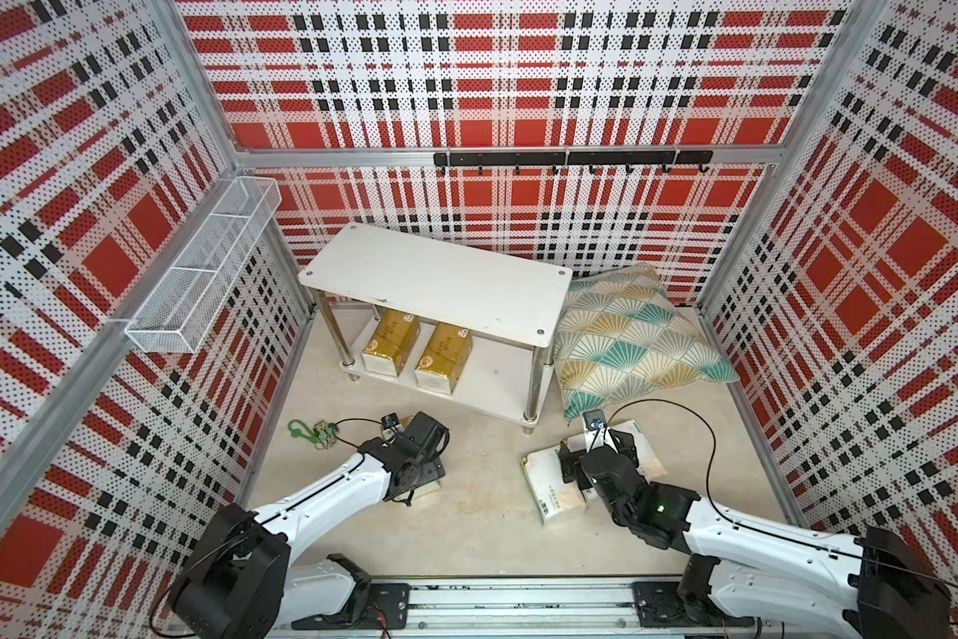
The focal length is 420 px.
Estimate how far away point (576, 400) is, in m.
0.897
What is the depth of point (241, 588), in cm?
41.0
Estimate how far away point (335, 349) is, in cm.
97.4
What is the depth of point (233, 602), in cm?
40.7
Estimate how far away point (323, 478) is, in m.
0.538
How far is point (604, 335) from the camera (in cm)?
94.7
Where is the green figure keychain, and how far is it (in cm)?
(323, 435), 95.3 cm
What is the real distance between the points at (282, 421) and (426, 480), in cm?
43.4
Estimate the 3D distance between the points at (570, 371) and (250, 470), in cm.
76.9
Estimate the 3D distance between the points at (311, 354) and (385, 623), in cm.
69.3
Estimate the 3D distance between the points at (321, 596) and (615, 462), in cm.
44.9
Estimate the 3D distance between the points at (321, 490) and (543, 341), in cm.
39.9
